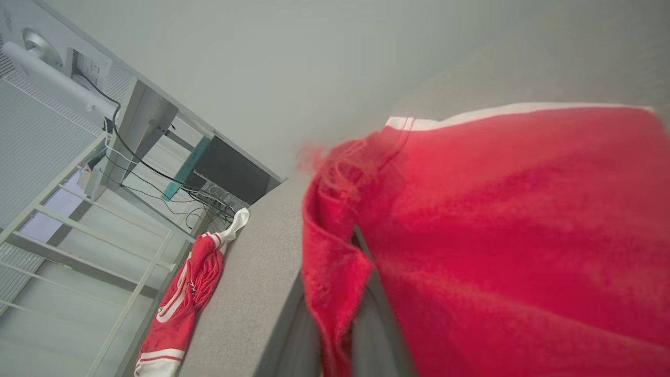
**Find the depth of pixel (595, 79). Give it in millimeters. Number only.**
153

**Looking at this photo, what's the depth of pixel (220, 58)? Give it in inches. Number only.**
24.7

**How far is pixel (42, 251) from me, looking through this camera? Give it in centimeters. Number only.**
174.7

